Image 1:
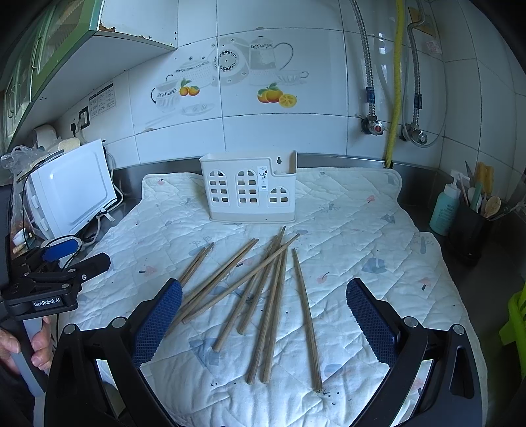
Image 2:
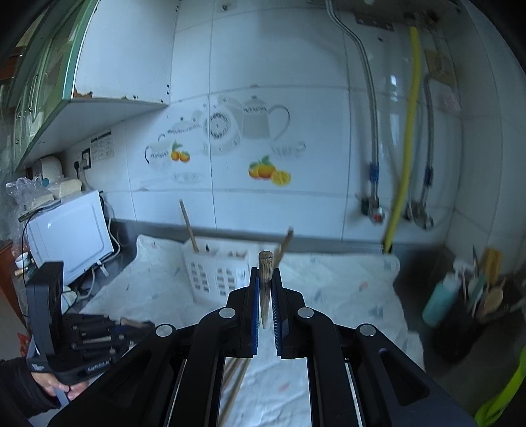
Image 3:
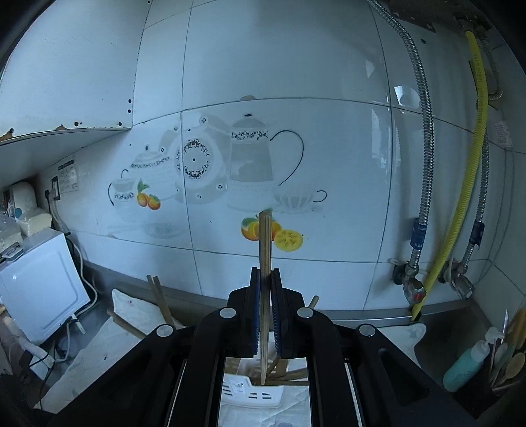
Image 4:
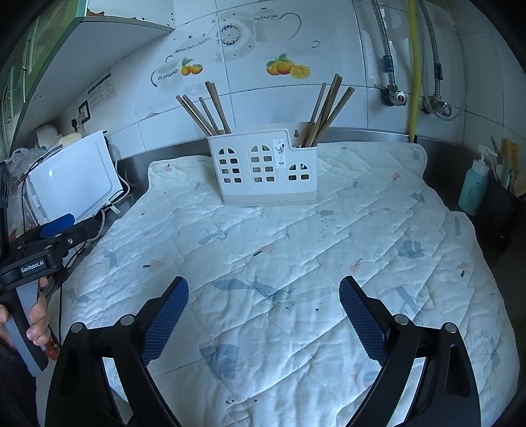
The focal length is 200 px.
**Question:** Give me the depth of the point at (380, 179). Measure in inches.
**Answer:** 16.3

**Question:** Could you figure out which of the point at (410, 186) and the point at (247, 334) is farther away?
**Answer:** point at (410, 186)

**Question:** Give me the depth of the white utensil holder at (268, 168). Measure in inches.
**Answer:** 13.5

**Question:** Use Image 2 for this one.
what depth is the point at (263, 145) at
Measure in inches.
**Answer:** 17.2

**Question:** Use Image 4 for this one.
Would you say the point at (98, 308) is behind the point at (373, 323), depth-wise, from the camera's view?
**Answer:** Yes.

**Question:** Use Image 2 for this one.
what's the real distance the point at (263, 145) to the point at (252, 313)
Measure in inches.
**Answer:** 16.5

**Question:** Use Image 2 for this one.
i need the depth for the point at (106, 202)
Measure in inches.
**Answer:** 25.1

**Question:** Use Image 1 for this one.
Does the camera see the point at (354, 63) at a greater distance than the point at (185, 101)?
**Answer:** No.

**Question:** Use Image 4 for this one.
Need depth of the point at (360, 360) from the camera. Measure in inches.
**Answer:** 5.5

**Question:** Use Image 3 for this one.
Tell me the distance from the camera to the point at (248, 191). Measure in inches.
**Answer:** 12.0

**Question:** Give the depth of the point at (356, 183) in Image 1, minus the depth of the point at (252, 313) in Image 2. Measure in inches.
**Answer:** 16.1

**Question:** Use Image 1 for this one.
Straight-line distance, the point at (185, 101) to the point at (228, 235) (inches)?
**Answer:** 16.1

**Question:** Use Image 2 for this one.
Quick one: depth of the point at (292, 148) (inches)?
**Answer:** 16.8

